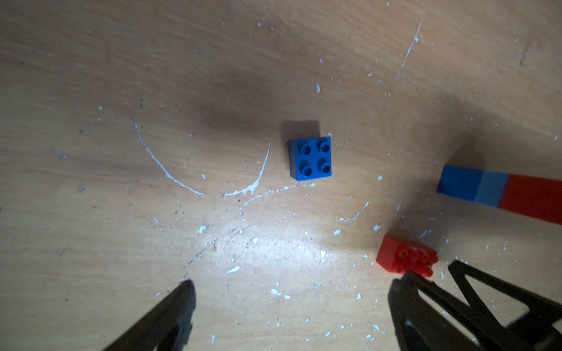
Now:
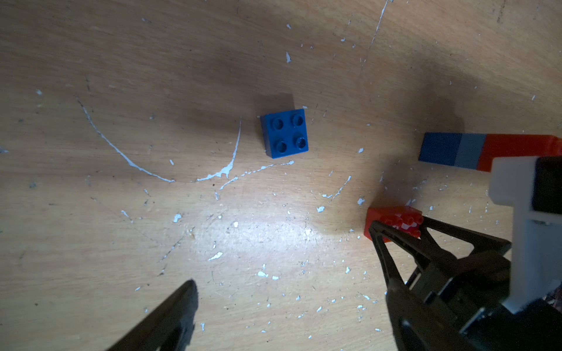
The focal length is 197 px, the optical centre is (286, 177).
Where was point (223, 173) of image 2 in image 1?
[249, 190]
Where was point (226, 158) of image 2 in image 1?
[252, 177]
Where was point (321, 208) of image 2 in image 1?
[338, 231]
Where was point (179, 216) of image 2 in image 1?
[204, 227]
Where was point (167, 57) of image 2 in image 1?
[211, 83]
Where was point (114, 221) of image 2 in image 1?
[146, 228]
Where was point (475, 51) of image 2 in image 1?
[497, 91]
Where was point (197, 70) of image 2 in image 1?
[236, 95]
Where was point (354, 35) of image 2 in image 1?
[380, 70]
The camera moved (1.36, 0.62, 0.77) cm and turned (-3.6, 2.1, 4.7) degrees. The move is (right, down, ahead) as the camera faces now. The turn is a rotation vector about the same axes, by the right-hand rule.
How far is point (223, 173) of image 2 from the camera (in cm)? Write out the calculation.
Same point in image 1: (249, 190)
Lens distortion: small
With the camera's turn undone = (249, 190) rotated by (3.6, -2.1, -4.7) degrees = (242, 181)
Disparity in x = 242 - 223 = 19 px
Pixels from centre = 242 - 286 = -44 px
Depth = (focal length · move right - pixels from centre · move ahead) / disparity = (197 · 1.36 - (-44) · 0.77) / 19 = (267.92 - (-33.88)) / 19 = 301.8 / 19 = 15.9 cm
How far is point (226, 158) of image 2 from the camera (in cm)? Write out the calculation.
Same point in image 1: (252, 177)
Lens distortion: small
With the camera's turn undone = (252, 177) rotated by (3.6, -2.1, -4.7) degrees = (244, 168)
Disparity in x = 244 - 226 = 18 px
Pixels from centre = 244 - 286 = -42 px
Depth = (focal length · move right - pixels from centre · move ahead) / disparity = (197 · 1.36 - (-42) · 0.77) / 18 = (267.92 - (-32.34)) / 18 = 300.26 / 18 = 16.7 cm
